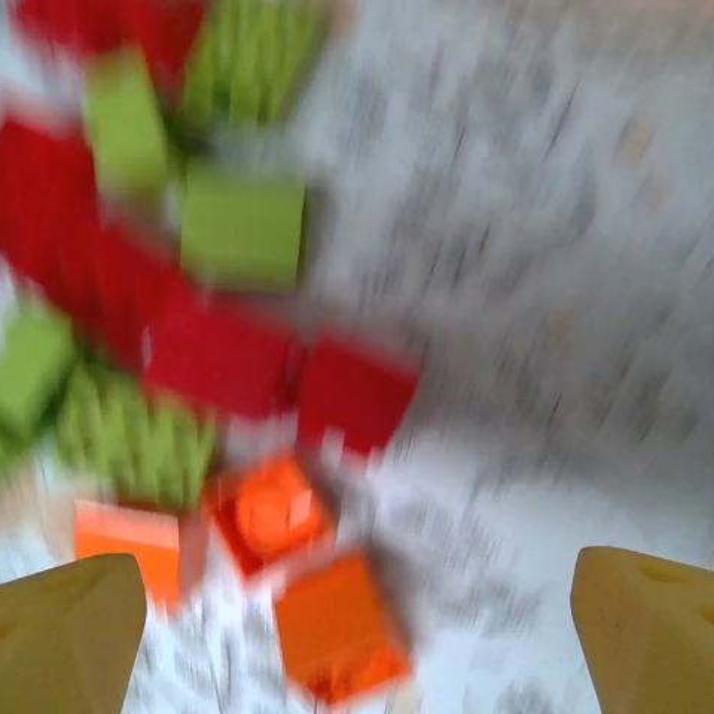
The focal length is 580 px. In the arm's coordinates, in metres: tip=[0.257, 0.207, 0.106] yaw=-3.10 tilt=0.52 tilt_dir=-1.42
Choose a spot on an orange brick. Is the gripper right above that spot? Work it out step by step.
Orange brick: at (339, 632)
Going straight down, the gripper lands at: (374, 487)
Offset right in the image ~ -0.011 m
Offset up in the image ~ -0.037 m
Image right, in the arm's axes = (cos(yaw), sin(yaw)) = (cos(-3.10), sin(-3.10)) = (-0.999, -0.042)
Image up, in the arm's axes = (-sin(yaw), cos(yaw)) = (0.042, -0.999)
Move = offset right * image right + offset up * image up = -0.011 * (-0.999, -0.042) + (-0.037) * (0.042, -0.999) = (0.009, 0.037) m
Goal = tip + move = (0.257, 0.207) + (0.009, 0.037) = (0.266, 0.244) m
Length of the move = sqrt(0.009**2 + 0.037**2) = 0.038 m
Lined up (within 0.02 m)? 0.038 >= 0.02, so no
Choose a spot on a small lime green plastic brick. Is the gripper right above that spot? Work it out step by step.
Small lime green plastic brick: at (240, 244)
Going straight down, the gripper lands at: (374, 487)
Offset right in the image ~ -0.041 m
Offset up in the image ~ 0.079 m
Image right, in the arm's axes = (cos(yaw), sin(yaw)) = (cos(-3.10), sin(-3.10)) = (-0.999, -0.042)
Image up, in the arm's axes = (-sin(yaw), cos(yaw)) = (0.042, -0.999)
Move = offset right * image right + offset up * image up = -0.041 * (-0.999, -0.042) + 0.079 * (0.042, -0.999) = (0.044, -0.077) m
Goal = tip + move = (0.257, 0.207) + (0.044, -0.077) = (0.301, 0.130) m
Length of the move = sqrt(0.044**2 + (-0.077)**2) = 0.089 m
Lined up (within 0.02 m)? 0.089 >= 0.02, so no
